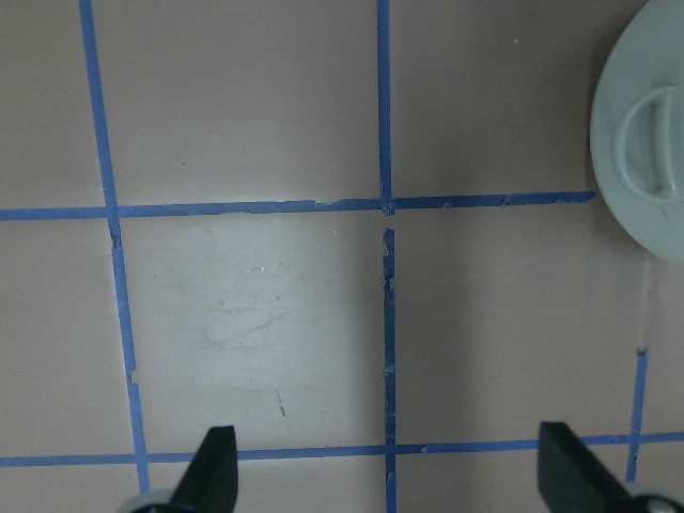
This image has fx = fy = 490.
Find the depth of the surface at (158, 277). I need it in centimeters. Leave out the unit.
44.4
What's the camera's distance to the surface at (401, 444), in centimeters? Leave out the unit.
48.1
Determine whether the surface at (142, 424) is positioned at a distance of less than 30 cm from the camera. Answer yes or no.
no
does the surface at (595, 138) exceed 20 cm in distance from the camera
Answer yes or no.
yes
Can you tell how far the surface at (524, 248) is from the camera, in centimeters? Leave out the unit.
44.5
